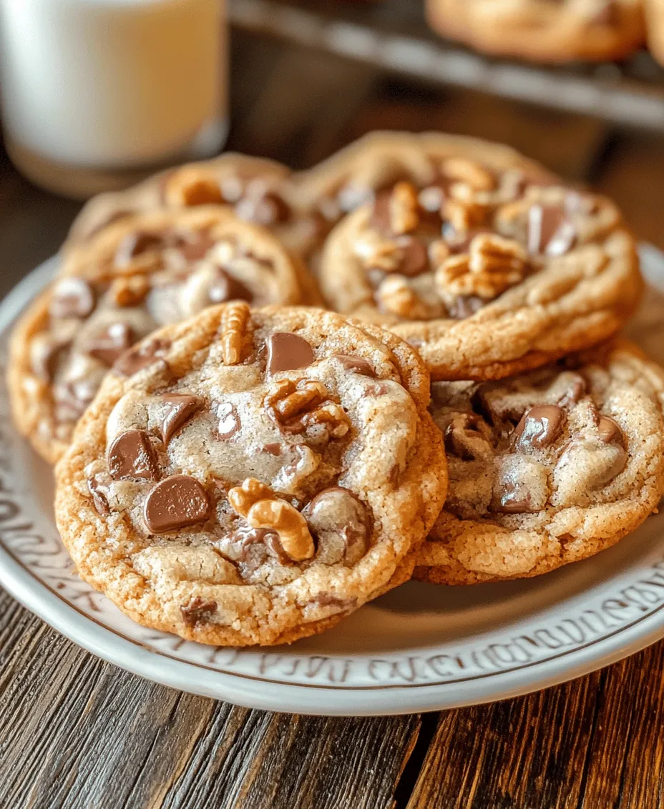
the baked cookie crust seen at column 252, row 473 range from camera (cm) ... 29
the chocolate chunk seen at column 339, row 525 distance from lens (cm) ... 28
sensor-to-walnut piece seen at column 483, row 269 distance (cm) ... 34
depth reading for the toasted nut piece seen at column 233, row 331 (cm) ... 31
pixel column 403, row 601 depth (from camera) (cm) ... 30
pixel column 403, row 222 depth value (cm) ... 36
viewer distance to pixel column 526, row 238 (cm) ... 35
